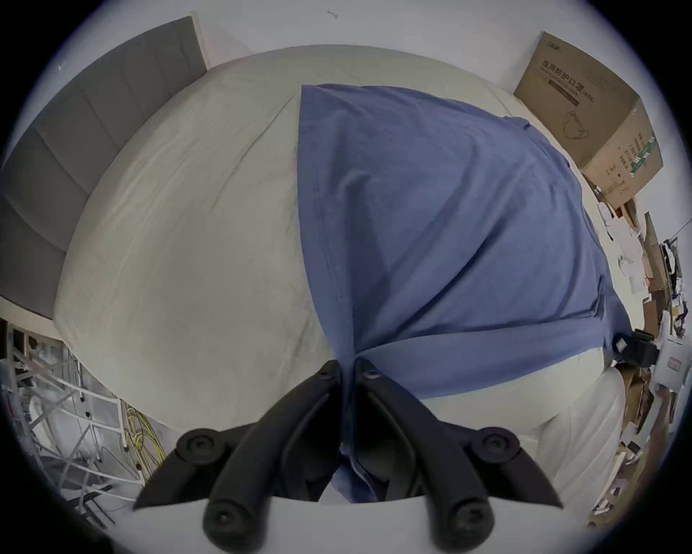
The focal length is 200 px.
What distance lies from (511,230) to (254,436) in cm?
26.2

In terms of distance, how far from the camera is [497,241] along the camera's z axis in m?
0.17

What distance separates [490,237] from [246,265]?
0.756ft

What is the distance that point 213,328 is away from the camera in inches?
5.45

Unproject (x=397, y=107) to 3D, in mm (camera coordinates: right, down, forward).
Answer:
(75, -251, 227)

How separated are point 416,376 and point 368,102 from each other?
13.42 inches

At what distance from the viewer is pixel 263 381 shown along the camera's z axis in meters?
0.13

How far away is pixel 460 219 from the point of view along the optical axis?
17.6 centimetres

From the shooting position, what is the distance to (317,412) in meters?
0.07

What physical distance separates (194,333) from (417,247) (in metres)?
0.20

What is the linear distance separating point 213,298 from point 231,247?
46mm

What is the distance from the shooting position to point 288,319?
14.4 centimetres

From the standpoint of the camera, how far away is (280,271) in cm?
15.5

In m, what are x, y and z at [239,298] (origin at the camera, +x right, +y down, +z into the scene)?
(-0.084, 0.016, 0.147)

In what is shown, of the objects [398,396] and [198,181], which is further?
[198,181]

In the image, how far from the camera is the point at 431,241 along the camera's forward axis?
6.65 inches

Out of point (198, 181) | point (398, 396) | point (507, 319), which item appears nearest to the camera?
point (398, 396)

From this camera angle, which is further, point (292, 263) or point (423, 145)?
point (423, 145)

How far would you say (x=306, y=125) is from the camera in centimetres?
21.2

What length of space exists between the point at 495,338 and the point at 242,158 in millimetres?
320

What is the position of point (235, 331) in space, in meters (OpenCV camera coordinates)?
(-0.085, 0.041, 0.139)

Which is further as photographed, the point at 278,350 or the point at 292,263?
the point at 292,263

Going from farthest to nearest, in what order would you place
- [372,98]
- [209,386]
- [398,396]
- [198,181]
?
[372,98]
[198,181]
[209,386]
[398,396]
